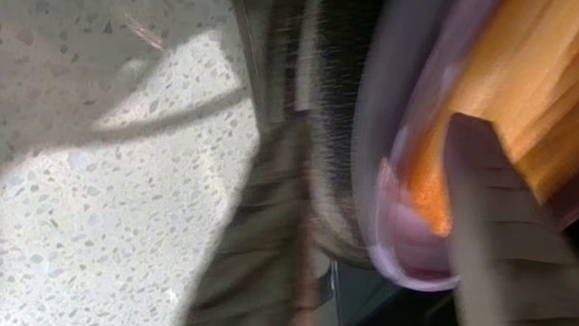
Question: Distance of the fries at column 560, row 41 from the lens?
Answer: 6.0 inches.

Question: Could you estimate how far point column 96, row 64 is from the camera?
Answer: 6.5 inches.

Question: Estimate the real-world distance between point column 220, row 7 and point column 51, row 155.
Answer: 2.5 inches.

Question: Let me check the distance from the fries at column 560, row 41 to point column 109, row 249.
Answer: 6.5 inches.

Question: What's the distance between point column 16, row 318 and point column 96, row 64?
Answer: 4.1 inches.

Question: Estimate the distance from the camera to point column 51, row 155.
Answer: 6.9 inches.

Question: What's the length of the vector from point column 126, row 270 to point column 556, row 139?
Answer: 6.3 inches.

